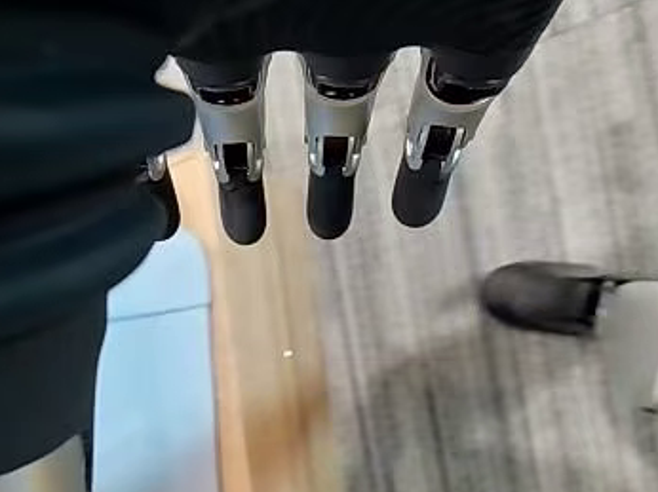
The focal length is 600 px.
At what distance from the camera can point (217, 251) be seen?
52.1cm

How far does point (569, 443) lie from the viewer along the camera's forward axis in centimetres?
56.9

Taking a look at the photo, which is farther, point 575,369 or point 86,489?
point 575,369

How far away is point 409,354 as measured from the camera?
628mm

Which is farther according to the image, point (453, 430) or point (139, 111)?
point (453, 430)

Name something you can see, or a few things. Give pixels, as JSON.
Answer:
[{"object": "pale wooden block", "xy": [276, 415]}]

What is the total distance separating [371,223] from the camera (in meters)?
0.660

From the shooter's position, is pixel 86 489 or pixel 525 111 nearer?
pixel 86 489

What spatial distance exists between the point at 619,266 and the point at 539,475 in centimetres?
21.6

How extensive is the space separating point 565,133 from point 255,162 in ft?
1.694

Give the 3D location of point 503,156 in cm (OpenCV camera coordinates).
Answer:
(17.4, -8.7, 62.8)

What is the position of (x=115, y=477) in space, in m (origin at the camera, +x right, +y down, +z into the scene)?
(-0.144, 0.155, 0.378)

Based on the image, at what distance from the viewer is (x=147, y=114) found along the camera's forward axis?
0.203 ft

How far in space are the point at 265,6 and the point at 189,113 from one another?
19 millimetres

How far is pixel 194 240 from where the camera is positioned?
515 millimetres

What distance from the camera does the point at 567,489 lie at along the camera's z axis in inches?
22.25

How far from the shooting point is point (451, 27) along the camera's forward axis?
0.093 metres

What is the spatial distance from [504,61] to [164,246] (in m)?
0.385
